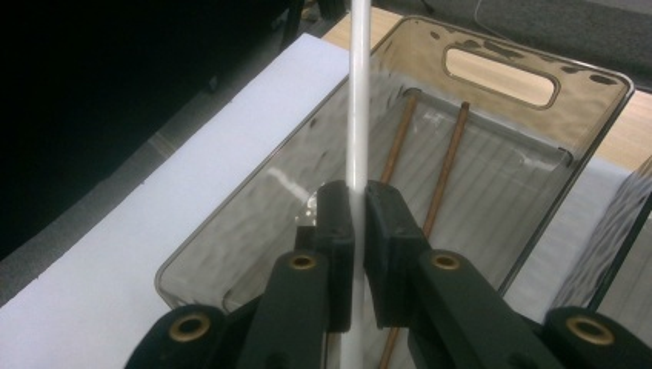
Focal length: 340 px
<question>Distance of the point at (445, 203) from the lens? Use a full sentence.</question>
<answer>The distance from the camera to the point at (445, 203) is 0.257 metres.</answer>
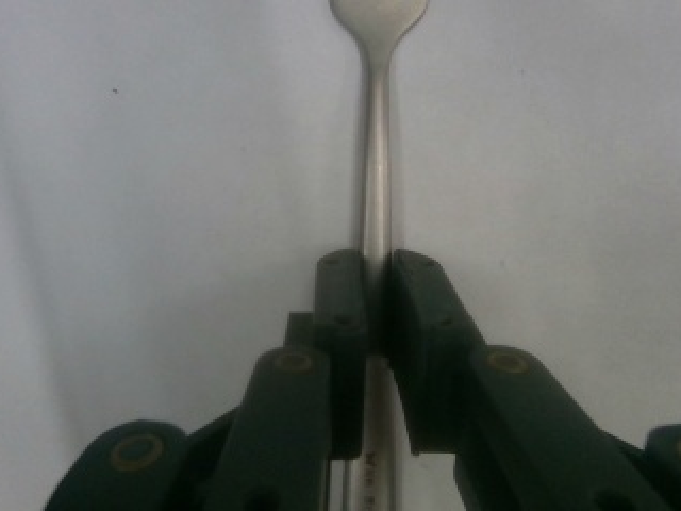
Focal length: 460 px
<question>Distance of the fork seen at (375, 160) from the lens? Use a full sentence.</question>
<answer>The distance from the camera to the fork seen at (375, 160) is 0.107 metres.</answer>
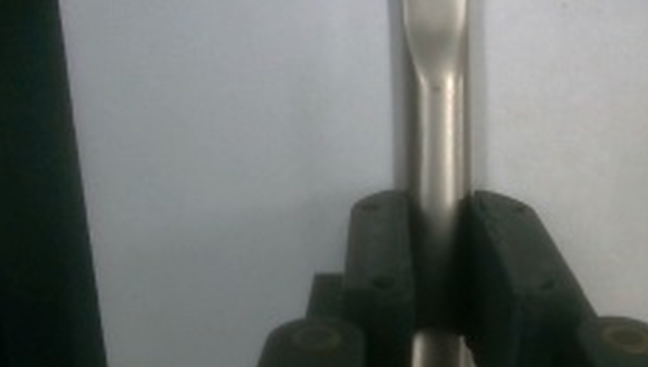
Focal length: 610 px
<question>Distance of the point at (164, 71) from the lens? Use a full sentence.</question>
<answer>The distance from the camera to the point at (164, 71) is 0.112 metres.</answer>
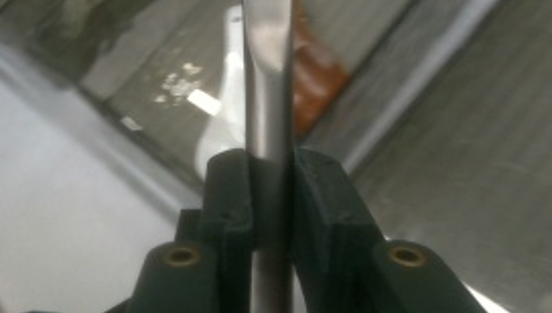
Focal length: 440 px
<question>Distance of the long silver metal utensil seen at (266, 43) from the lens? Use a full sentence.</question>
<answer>The distance from the camera to the long silver metal utensil seen at (266, 43) is 0.088 metres.</answer>
